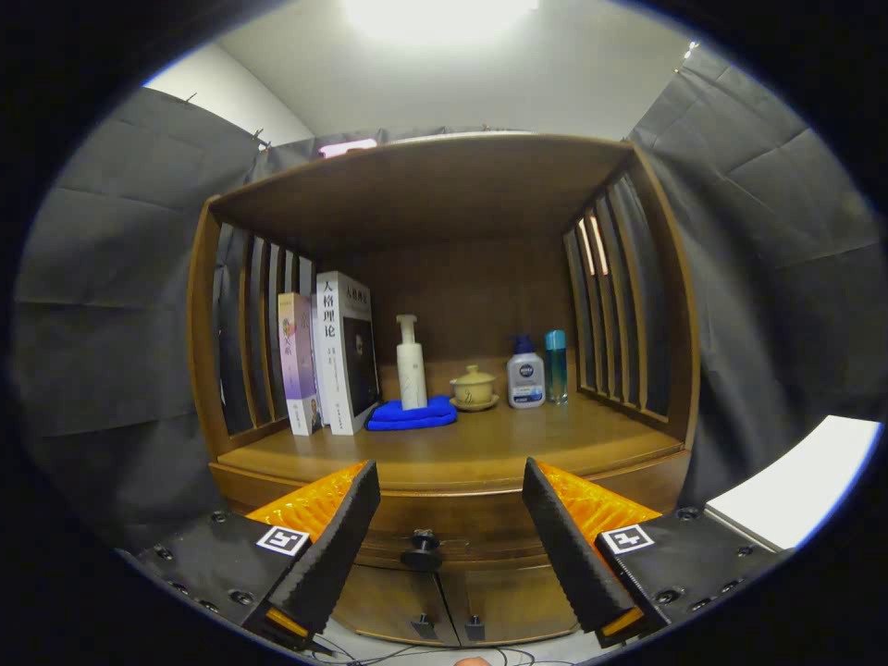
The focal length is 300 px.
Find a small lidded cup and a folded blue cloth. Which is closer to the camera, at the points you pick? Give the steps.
Small lidded cup: pixel (474, 388), depth ≈ 48.9 cm
Folded blue cloth: pixel (413, 413), depth ≈ 43.1 cm
Compare the depths: 43.1 < 48.9
Closer to the camera: folded blue cloth
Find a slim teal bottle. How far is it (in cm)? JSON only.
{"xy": [556, 365], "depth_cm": 49.8}
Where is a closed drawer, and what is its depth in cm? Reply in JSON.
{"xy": [450, 532], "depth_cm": 23.7}
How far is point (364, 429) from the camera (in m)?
0.424
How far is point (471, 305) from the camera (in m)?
0.594
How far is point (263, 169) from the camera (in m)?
0.927
